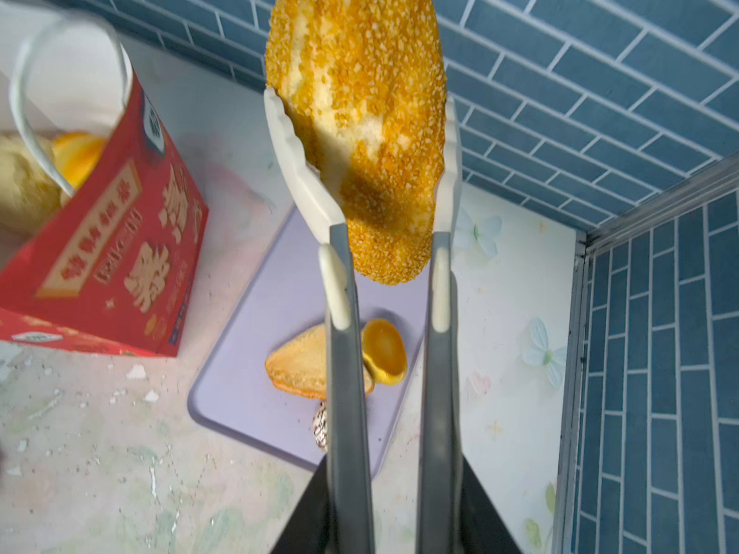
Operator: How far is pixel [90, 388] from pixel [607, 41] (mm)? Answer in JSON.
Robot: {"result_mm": 743}
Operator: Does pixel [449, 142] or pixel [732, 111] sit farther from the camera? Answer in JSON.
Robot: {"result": "pixel [732, 111]"}
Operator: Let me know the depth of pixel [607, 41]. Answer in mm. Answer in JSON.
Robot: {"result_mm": 366}
